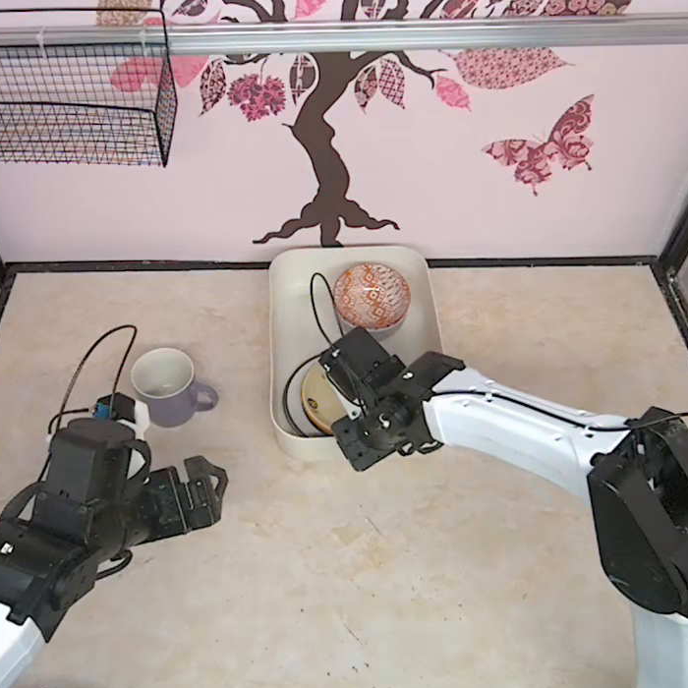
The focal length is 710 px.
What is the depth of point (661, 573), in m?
0.501
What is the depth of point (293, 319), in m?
1.165
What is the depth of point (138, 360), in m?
1.002
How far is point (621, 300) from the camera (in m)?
1.188
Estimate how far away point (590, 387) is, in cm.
108.1
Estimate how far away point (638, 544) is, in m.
0.502
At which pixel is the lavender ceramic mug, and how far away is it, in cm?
(165, 381), 105.1 cm
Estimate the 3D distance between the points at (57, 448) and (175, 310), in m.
0.628
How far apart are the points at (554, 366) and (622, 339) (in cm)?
13.3
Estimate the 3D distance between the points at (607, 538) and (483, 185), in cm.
76.4
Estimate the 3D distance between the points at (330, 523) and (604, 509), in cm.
47.5
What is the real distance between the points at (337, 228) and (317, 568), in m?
0.576
